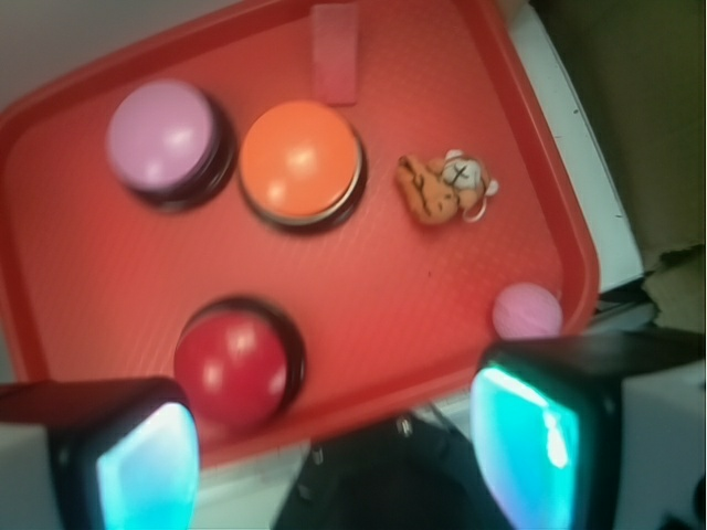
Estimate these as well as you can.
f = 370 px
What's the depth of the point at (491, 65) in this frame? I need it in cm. approx. 25.3 centimeters
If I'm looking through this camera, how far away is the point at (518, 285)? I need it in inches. approx. 8.9 inches
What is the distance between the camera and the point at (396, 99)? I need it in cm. approx. 25.9 centimeters
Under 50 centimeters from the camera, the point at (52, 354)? yes
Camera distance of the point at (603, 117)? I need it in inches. approx. 9.9 inches
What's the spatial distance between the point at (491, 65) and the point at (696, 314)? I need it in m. approx. 0.233 meters
